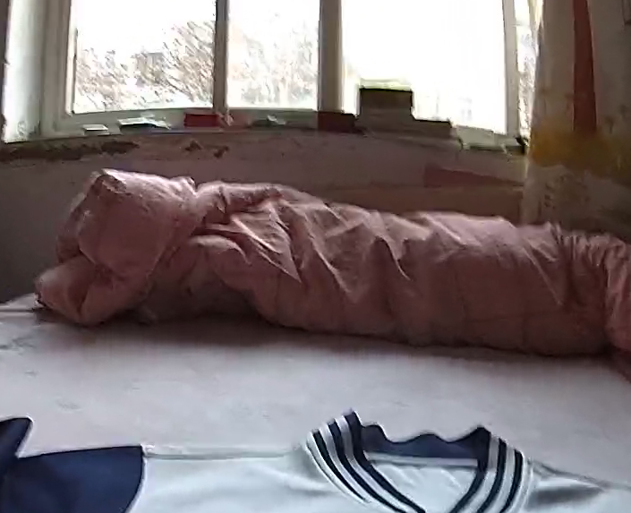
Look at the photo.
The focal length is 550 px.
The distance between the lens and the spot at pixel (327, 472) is 39.4 cm.
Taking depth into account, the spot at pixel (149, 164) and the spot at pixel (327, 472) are 98.9 cm apart.
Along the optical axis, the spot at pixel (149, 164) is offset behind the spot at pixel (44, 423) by 78.5 cm.
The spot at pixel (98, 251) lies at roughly 78.3 cm from the camera.
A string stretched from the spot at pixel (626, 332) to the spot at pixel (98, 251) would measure 84.3 cm.
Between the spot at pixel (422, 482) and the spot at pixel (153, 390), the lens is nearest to the spot at pixel (422, 482).
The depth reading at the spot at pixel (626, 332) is 79.5 cm.
